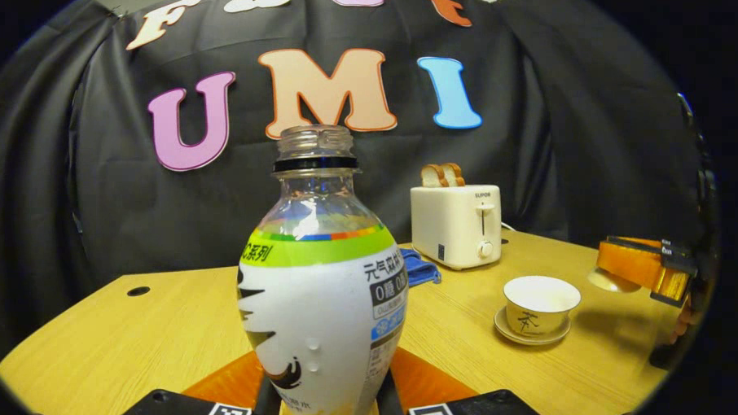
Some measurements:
Which of point <282, 333> and point <151, 141> is at the greater distance from the camera? Answer: Point <151, 141>.
Is it the case that point <547, 220> is closer to the camera than point <261, 277>? Answer: No.
Can you tell how far point <214, 113> is from the camera? [cm] Answer: ~68.0 centimeters.
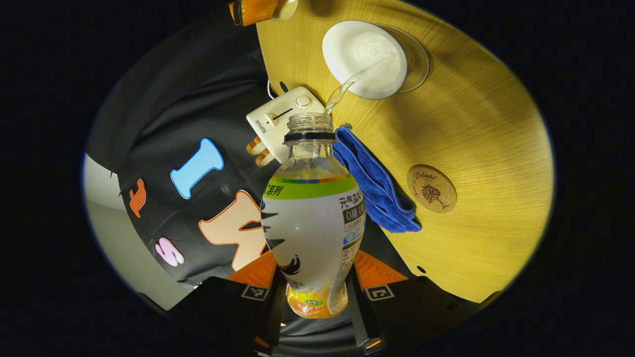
Which of point <210, 260> and point <325, 151> is at the greater distance from the camera? Answer: Point <210, 260>.
Is it the case that point <265, 224> is closer to the camera than point <280, 133>? Answer: Yes.
Can you tell how far point <216, 159> is from the camera? [cm] Answer: ~64.8 centimeters.
